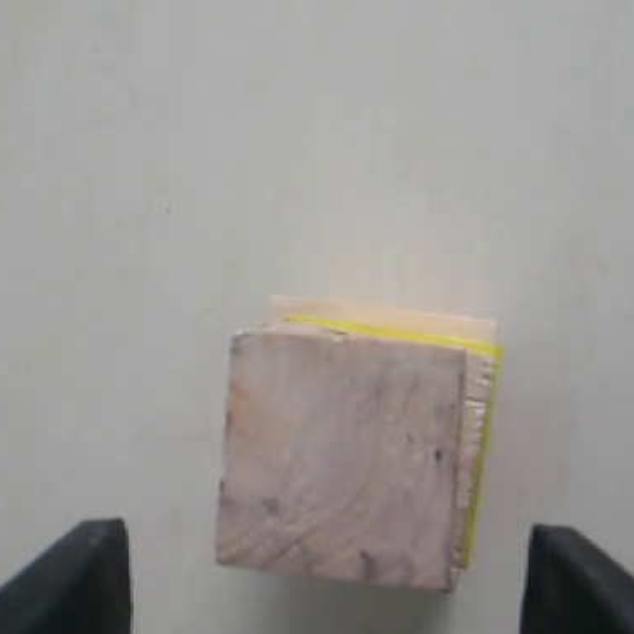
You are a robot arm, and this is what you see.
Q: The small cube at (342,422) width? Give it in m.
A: Approximately 0.038 metres.
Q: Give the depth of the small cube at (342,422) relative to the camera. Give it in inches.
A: Approximately 5.3 inches.
